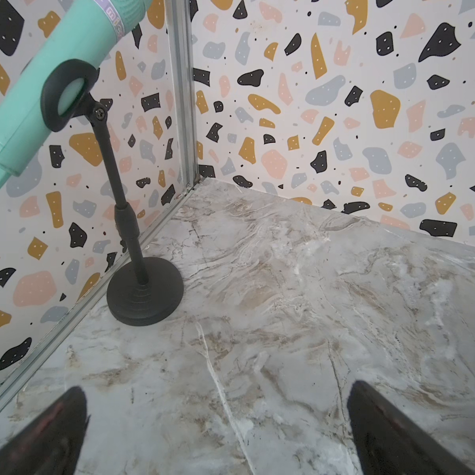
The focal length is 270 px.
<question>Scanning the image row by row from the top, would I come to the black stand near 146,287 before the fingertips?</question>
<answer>Yes.</answer>
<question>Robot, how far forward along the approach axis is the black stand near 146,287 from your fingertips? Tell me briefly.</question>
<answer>Looks like 0.261 m.</answer>
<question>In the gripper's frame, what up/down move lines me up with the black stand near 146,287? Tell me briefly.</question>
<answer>It's 0.140 m down in the gripper's frame.</answer>
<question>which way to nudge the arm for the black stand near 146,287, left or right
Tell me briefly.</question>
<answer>The answer is left.</answer>
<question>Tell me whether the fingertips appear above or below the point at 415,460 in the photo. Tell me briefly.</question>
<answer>In the photo, the fingertips are above the point at 415,460.</answer>
